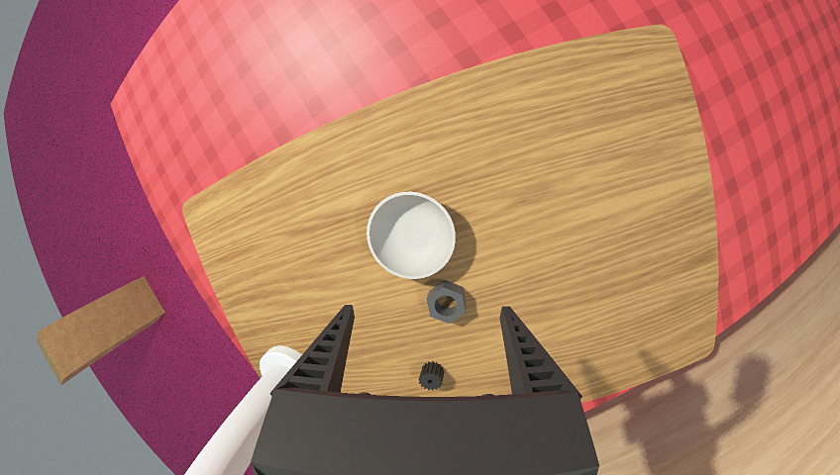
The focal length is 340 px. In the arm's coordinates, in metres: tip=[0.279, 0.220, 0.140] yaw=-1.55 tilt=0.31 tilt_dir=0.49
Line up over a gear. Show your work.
Gear: pixel (431, 376)
Spot straight below the gripper: (458, 215)
Error right in the picture: about -0.022 m
Error up in the picture: about -0.191 m
Picture right, in the arm's axes = (cos(yaw), sin(yaw)) = (cos(-1.55), sin(-1.55)) = (0.021, -1.000)
Picture up, in the arm's axes = (-sin(yaw), cos(yaw)) = (1.000, 0.021)
Move = error right * picture right + error up * picture up = -0.022 * (0.021, -1.000) + (-0.191) * (1.000, 0.021) = (-0.191, 0.018) m
New position = tip + move = (0.279, 0.220) + (-0.191, 0.018) = (0.088, 0.238) m
Length of the move = sqrt((-0.191)^2 + 0.018^2) = 0.192 m
Already lined up (within 0.02 m)? 0.192 >= 0.02, so no
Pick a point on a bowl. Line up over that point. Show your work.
Bowl: pixel (411, 235)
Spot straight below the gripper: (458, 215)
Error right in the picture: about -0.047 m
Error up in the picture: about -0.022 m
Picture right, in the arm's axes = (cos(yaw), sin(yaw)) = (cos(-1.55), sin(-1.55)) = (0.021, -1.000)
Picture up, in the arm's axes = (-sin(yaw), cos(yaw)) = (1.000, 0.021)
Move = error right * picture right + error up * picture up = -0.047 * (0.021, -1.000) + (-0.022) * (1.000, 0.021) = (-0.023, 0.047) m
New position = tip + move = (0.279, 0.220) + (-0.023, 0.047) = (0.256, 0.267) m
Length of the move = sqrt((-0.023)^2 + 0.047^2) = 0.052 m
Already lined up (within 0.02 m)? 0.052 >= 0.02, so no
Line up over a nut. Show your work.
Nut: pixel (445, 311)
Spot straight below the gripper: (458, 215)
Error right in the picture: about -0.009 m
Error up in the picture: about -0.107 m
Picture right, in the arm's axes = (cos(yaw), sin(yaw)) = (cos(-1.55), sin(-1.55)) = (0.021, -1.000)
Picture up, in the arm's axes = (-sin(yaw), cos(yaw)) = (1.000, 0.021)
Move = error right * picture right + error up * picture up = -0.009 * (0.021, -1.000) + (-0.107) * (1.000, 0.021) = (-0.107, 0.007) m
New position = tip + move = (0.279, 0.220) + (-0.107, 0.007) = (0.172, 0.227) m
Length of the move = sqrt((-0.107)^2 + 0.007^2) = 0.107 m
Already lined up (within 0.02 m)? 0.107 >= 0.02, so no
